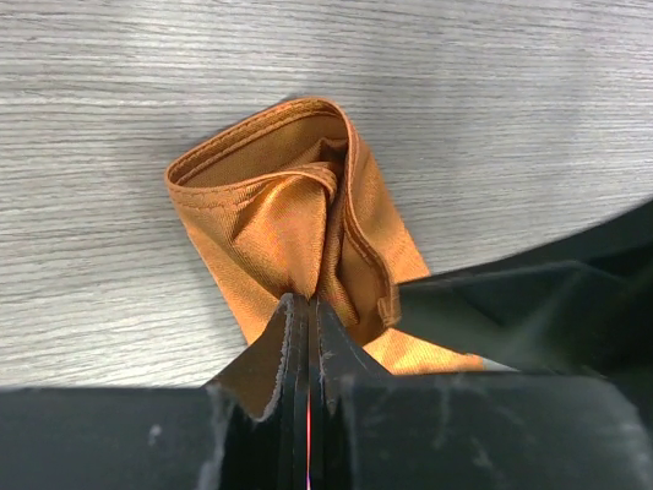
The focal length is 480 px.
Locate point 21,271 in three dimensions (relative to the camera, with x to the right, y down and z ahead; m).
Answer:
(-0.099, 0.009, 0.153)

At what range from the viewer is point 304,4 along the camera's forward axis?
0.166m

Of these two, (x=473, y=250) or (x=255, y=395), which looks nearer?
(x=255, y=395)

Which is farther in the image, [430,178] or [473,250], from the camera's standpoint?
[473,250]

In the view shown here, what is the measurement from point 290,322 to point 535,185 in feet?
0.581

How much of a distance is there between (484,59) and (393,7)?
0.050 m

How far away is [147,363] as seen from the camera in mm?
182

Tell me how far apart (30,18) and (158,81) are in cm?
3.8

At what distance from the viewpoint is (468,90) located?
20.8 centimetres

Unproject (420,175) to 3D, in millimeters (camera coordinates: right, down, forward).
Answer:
(41, -30, 211)

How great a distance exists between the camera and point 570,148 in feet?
0.808

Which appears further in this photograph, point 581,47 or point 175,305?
point 581,47

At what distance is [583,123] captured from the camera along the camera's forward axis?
245 mm

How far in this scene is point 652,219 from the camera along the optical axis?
0.133 metres

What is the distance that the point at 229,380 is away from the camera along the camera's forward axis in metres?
0.083

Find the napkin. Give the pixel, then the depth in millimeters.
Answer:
[281,211], 144 millimeters

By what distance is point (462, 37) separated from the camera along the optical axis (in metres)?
0.198

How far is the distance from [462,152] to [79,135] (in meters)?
0.155
